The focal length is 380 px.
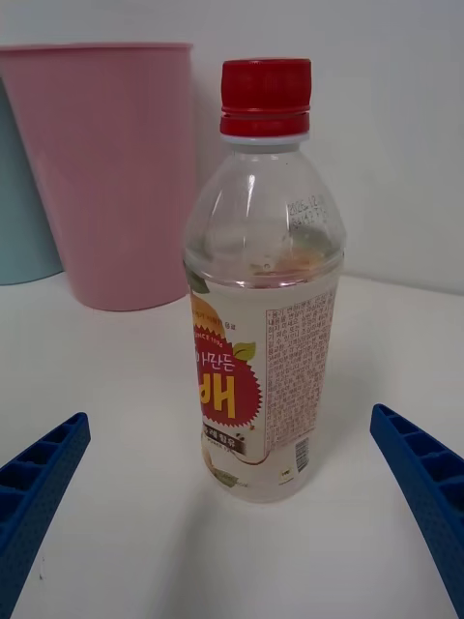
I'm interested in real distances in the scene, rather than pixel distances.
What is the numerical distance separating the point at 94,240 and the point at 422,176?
31.1 cm

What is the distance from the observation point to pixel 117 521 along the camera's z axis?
0.680 feet

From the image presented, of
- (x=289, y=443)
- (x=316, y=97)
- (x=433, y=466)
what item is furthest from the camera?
(x=316, y=97)

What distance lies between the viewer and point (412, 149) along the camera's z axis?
34.7 cm

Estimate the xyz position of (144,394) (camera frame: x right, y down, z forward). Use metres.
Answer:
(-0.063, 0.062, 0.288)

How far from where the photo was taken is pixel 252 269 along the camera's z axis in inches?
5.30

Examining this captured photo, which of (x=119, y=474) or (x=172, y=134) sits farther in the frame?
(x=172, y=134)

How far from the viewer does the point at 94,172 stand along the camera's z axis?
30.8 centimetres

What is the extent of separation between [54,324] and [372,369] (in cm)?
29.4

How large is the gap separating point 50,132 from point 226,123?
0.741ft

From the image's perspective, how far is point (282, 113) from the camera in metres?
0.122

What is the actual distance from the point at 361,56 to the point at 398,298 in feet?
0.741

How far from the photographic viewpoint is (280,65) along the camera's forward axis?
0.115 m

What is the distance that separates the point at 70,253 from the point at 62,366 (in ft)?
0.361

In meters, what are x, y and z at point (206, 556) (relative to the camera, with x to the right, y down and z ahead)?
(-0.011, 0.124, 0.191)

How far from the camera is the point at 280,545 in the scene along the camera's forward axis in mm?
195

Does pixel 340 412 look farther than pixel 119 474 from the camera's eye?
Yes

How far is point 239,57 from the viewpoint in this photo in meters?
0.364

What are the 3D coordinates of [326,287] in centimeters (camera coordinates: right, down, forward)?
(3.8, -0.9, 14.6)

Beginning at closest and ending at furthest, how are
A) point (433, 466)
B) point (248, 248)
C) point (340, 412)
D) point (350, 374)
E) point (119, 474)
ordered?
point (433, 466), point (248, 248), point (119, 474), point (340, 412), point (350, 374)

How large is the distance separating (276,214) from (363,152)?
285 mm

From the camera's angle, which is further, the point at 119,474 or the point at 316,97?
the point at 316,97

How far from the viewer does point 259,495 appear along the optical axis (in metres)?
0.210
